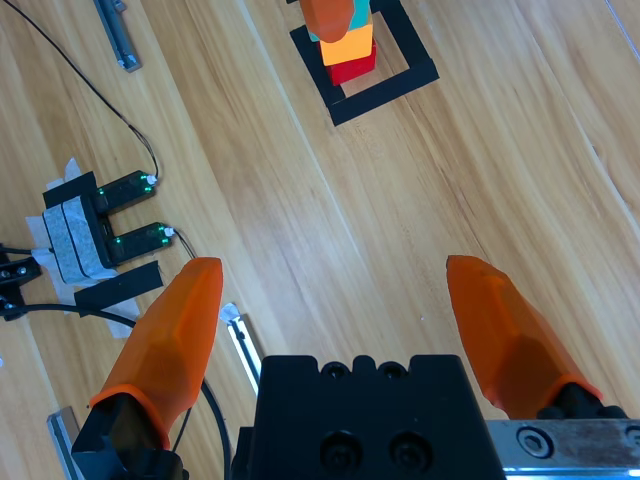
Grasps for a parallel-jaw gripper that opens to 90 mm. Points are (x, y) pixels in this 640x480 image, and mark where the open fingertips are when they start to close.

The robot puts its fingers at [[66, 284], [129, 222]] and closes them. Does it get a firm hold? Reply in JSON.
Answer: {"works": true}

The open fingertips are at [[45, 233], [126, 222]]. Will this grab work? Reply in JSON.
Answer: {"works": true}

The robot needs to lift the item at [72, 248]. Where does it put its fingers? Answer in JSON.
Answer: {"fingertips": [[100, 183], [129, 272]]}

